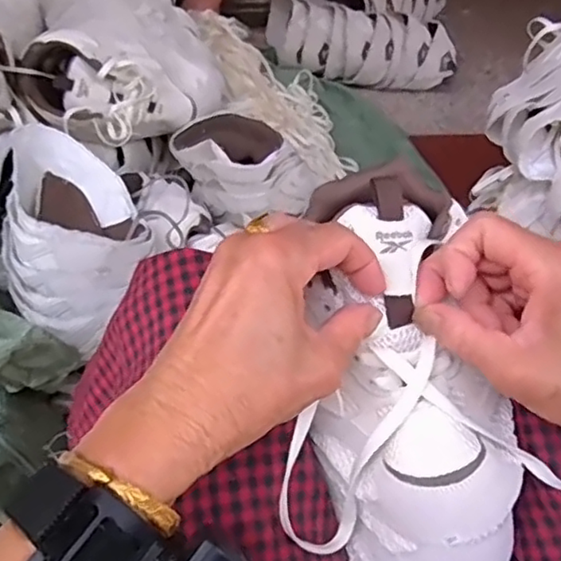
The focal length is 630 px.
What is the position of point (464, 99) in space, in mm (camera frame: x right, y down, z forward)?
(382, -374, 1262)

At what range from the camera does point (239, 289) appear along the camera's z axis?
264 millimetres

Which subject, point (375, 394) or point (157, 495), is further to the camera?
point (375, 394)

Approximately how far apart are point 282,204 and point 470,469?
1.997 feet

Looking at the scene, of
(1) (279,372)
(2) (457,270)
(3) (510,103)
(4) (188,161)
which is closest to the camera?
(1) (279,372)

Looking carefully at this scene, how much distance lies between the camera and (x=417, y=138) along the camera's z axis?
115.1cm

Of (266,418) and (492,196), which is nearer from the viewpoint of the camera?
(266,418)

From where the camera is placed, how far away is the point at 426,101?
1.26 metres

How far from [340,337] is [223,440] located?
7.7 cm

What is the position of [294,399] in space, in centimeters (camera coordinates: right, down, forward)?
(0.6, 5.0, 26.8)

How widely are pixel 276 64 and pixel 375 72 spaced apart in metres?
0.21

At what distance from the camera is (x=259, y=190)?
0.79 m

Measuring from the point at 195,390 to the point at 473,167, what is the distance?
0.91 meters

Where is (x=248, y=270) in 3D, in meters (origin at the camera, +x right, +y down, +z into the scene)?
(-0.013, -0.004, 0.263)

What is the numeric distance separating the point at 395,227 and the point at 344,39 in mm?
1002

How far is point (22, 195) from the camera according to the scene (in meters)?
0.68

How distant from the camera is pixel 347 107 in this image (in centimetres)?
120.8

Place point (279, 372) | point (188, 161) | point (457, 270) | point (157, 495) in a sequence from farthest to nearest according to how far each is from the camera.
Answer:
point (188, 161)
point (457, 270)
point (279, 372)
point (157, 495)

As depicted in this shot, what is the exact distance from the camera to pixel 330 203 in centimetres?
37.3

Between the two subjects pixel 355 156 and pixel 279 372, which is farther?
pixel 355 156

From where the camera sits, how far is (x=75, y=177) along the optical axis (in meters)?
0.78

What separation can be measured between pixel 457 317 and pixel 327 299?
0.224ft

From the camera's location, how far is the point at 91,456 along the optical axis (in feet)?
0.80
